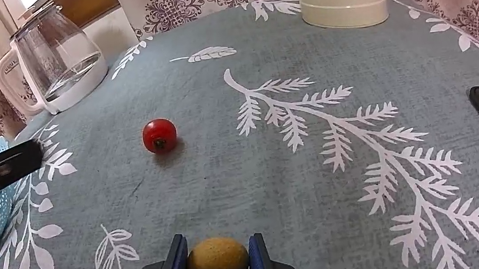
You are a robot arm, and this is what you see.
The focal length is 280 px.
What's the spatial distance between the cream appliance at [63, 66] and the red tomato at [159, 132]? -> 37.7 centimeters
From this photo, how wide is the red tomato at [159, 132]? -> 2.8 centimeters
How far is the cream appliance at [63, 66] from where the picture was taken? -> 43.9 centimeters
